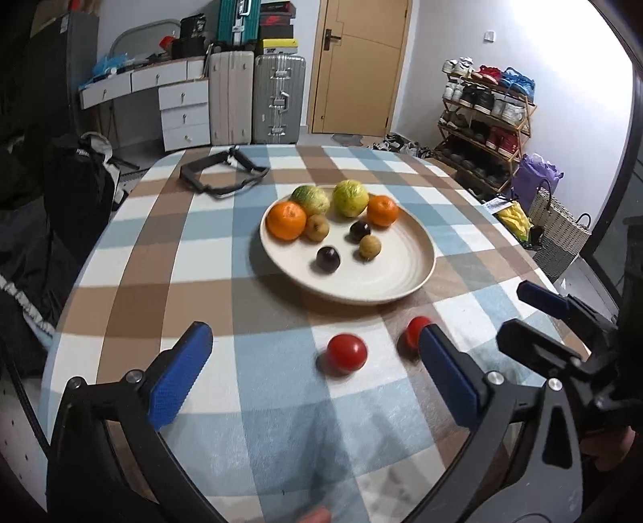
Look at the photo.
<question>Work out how far the shoe rack at (x=486, y=121) is from the camera's viewpoint.</question>
<answer>48.0in</answer>
<question>What's the distance to the spot at (x=303, y=86) from the camera position?</question>
<answer>56.4in</answer>
<question>Given the cream plate at (x=386, y=282) and the spot at (x=242, y=356), return the one farther from the camera.</question>
<answer>the cream plate at (x=386, y=282)</answer>
<question>The spot at (x=465, y=387) and the spot at (x=224, y=48): which is further from the camera?</question>
<answer>the spot at (x=224, y=48)</answer>
<question>Which has the larger depth value, the spot at (x=453, y=289) or the spot at (x=477, y=137)?</question>
<answer>the spot at (x=477, y=137)</answer>
